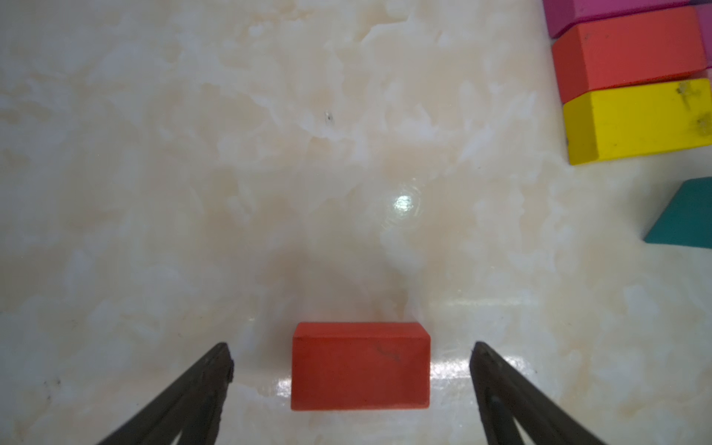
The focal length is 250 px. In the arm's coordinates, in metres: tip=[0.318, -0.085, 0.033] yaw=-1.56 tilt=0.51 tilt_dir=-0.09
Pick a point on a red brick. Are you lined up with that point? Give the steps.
Red brick: at (360, 365)
Going straight down, the gripper lands at: (351, 344)
Error right in the image ≈ 0.003 m
Error up in the image ≈ -0.009 m
Image right, in the arm's axes = (cos(yaw), sin(yaw)) = (cos(-1.56), sin(-1.56)) = (0.011, -1.000)
Image up, in the arm's axes = (-sin(yaw), cos(yaw)) = (1.000, 0.011)
Move = error right · image right + error up · image up = 0.003 · (0.011, -1.000) + (-0.009) · (1.000, 0.011) = (-0.009, -0.003) m
Target = tip + move = (0.318, -0.085) + (-0.009, -0.003) = (0.309, -0.088) m
Length of the move = √((-0.009)² + (-0.003)²) = 0.009 m
Lined up (within 0.02 m)? 0.009 < 0.02, so yes
